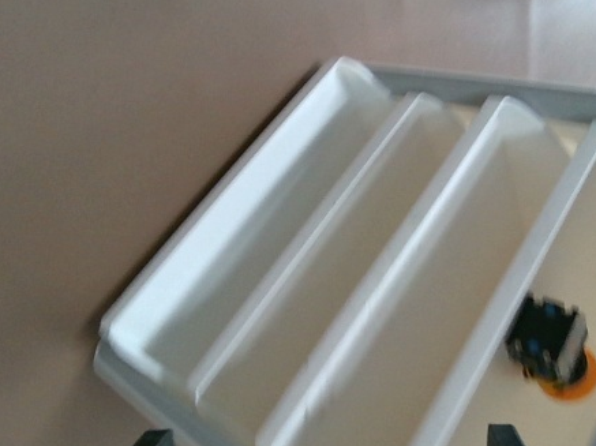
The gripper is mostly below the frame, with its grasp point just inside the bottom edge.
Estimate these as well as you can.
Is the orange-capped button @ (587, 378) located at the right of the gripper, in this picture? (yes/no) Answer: yes
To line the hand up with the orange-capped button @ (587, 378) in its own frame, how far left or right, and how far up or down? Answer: It's 14.1 cm to the right and 3.4 cm down.
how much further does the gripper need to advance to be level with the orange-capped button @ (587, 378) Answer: Roughly 14.6 cm ahead of the tips.
